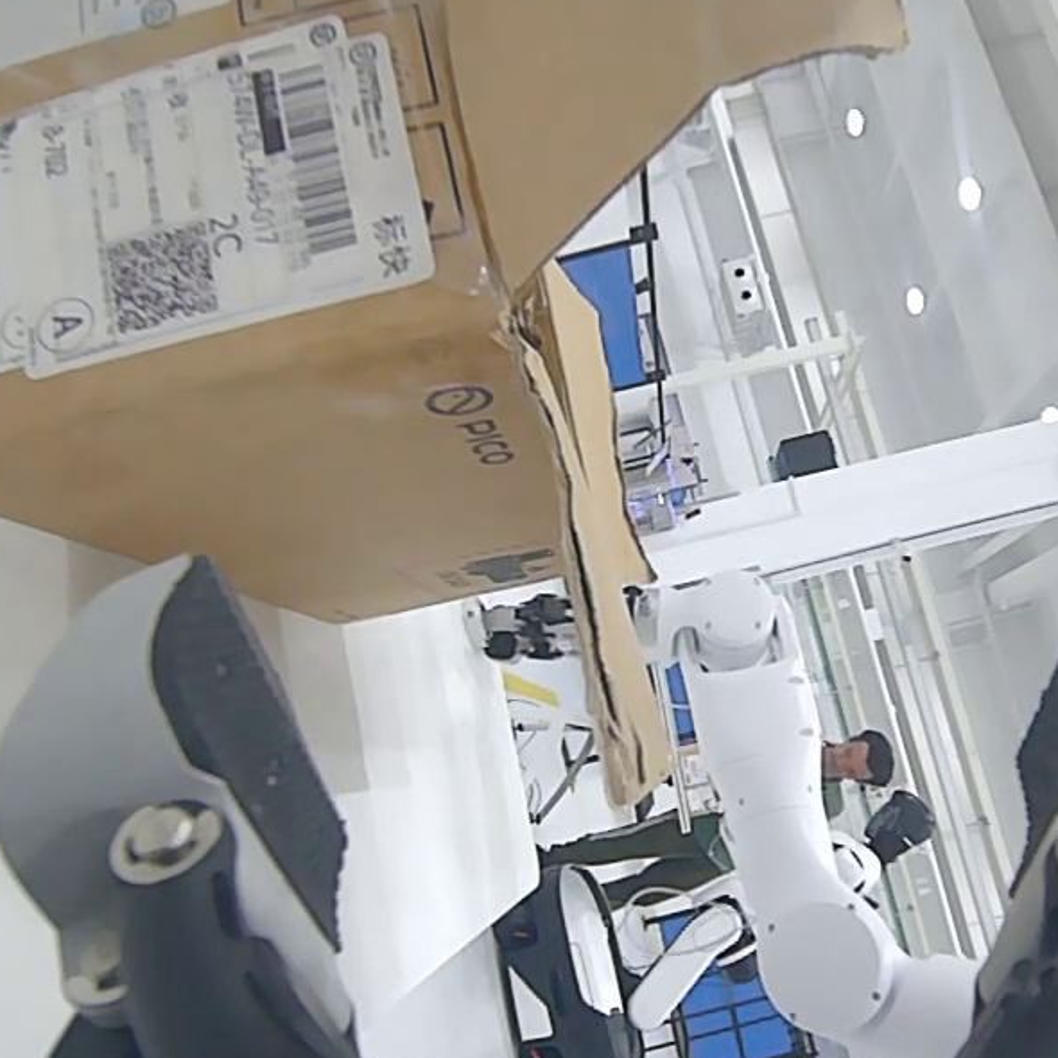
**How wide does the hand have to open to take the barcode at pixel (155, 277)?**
~0.028 metres

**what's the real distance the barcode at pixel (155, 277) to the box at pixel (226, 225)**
~0.022 metres

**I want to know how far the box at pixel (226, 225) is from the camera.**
~0.213 metres

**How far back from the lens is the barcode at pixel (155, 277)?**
~0.211 metres

